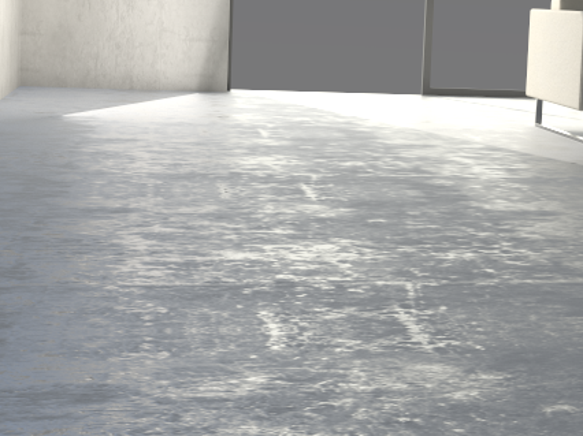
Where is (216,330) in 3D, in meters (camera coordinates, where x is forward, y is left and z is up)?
(2.21, 0.13, -0.20)

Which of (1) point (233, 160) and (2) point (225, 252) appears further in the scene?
(1) point (233, 160)

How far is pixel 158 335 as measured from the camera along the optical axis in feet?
7.12

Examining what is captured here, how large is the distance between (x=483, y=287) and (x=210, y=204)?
114cm

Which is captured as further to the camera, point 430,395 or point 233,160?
point 233,160

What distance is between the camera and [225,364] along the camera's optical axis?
2.01m

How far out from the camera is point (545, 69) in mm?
5696

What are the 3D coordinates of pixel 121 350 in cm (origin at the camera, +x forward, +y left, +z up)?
(208, 28, -22)

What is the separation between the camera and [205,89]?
7.41 metres

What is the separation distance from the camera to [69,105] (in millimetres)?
6205

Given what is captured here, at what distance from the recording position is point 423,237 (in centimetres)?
310

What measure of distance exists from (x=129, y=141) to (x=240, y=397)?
3.11 m

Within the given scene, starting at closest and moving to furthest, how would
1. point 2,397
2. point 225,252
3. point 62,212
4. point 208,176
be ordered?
point 2,397, point 225,252, point 62,212, point 208,176

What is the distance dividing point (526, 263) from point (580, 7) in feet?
10.7

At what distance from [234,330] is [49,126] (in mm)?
3258

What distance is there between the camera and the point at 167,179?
392cm

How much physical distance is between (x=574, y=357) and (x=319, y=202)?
1568 millimetres

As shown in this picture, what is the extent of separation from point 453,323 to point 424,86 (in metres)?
5.56

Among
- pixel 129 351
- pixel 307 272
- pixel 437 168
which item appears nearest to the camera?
pixel 129 351

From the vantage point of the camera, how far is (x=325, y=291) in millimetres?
2505

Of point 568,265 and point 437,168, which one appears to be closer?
point 568,265

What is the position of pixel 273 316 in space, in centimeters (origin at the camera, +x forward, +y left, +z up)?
(231, 3, -18)

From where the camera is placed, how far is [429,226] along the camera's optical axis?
128 inches
